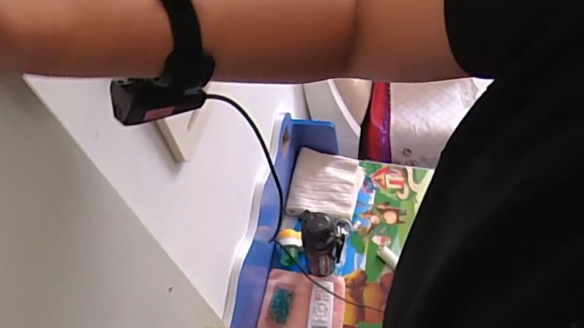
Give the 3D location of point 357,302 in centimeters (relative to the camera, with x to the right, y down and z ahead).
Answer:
(14.5, 30.7, 99.2)

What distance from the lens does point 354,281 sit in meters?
1.06

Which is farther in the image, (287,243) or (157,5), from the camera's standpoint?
(287,243)

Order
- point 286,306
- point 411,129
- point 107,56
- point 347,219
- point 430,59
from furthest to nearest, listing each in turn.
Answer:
point 411,129 > point 347,219 > point 286,306 > point 430,59 > point 107,56

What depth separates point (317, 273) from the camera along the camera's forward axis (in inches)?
40.66

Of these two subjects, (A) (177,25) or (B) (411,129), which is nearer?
(A) (177,25)

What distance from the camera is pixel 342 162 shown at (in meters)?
1.20

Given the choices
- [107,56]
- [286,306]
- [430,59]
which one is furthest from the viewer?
[286,306]

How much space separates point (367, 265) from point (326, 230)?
237 millimetres

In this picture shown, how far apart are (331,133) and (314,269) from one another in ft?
1.15

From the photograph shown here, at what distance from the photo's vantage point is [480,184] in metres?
0.33

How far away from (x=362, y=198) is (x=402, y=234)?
14.7cm

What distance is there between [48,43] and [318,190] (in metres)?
0.93

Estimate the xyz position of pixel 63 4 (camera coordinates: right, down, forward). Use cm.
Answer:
(-12.6, -8.8, 26.8)

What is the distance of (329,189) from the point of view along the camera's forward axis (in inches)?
45.96

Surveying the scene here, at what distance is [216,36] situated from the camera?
13.46 inches

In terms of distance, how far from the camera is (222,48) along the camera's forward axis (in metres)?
0.35

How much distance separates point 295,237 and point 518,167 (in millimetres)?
818

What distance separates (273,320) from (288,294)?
7.0cm

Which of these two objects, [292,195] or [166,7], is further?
[292,195]

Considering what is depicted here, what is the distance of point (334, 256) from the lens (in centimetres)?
102.4

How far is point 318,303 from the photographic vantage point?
98.7 cm

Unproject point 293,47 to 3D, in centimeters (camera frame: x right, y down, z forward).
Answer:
(0.2, -9.5, 38.2)
